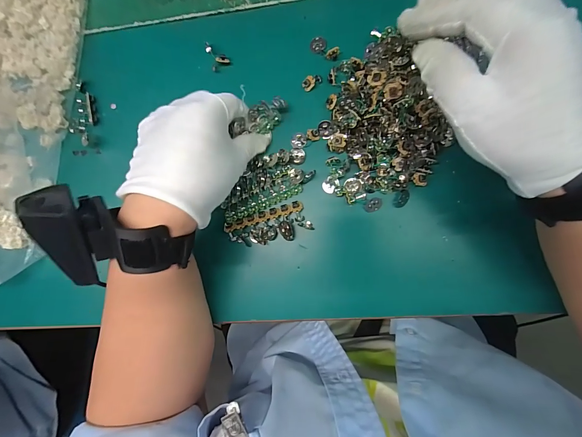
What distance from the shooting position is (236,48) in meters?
0.300

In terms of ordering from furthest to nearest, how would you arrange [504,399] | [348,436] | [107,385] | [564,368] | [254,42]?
[564,368]
[254,42]
[107,385]
[504,399]
[348,436]

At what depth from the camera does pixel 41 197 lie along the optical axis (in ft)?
0.588

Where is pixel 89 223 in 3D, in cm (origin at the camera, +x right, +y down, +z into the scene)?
(-12.9, 0.3, 19.2)

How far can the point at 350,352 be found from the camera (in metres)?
0.304

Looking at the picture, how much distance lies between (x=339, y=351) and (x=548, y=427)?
0.485 ft

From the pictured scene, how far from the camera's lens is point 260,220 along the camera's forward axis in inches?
10.91

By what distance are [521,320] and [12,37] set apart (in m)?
0.719

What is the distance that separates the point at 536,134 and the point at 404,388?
0.189 meters

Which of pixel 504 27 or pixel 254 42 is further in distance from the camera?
pixel 254 42

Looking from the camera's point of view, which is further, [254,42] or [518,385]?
[254,42]

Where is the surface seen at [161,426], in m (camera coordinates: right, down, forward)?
(-0.105, 0.168, 0.242)

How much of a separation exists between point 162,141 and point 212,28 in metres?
0.163

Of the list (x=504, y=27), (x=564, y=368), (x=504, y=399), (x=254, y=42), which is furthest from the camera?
(x=564, y=368)

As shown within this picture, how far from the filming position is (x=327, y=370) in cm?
26.3

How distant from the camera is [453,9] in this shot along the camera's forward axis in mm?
167

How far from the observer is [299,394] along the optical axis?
22.9 centimetres

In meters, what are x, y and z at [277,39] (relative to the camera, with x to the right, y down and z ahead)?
(-0.014, -0.178, 0.298)

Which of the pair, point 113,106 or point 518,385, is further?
point 113,106

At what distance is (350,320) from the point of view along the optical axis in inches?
14.90

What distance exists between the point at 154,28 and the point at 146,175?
20.4 cm

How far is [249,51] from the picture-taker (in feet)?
0.987
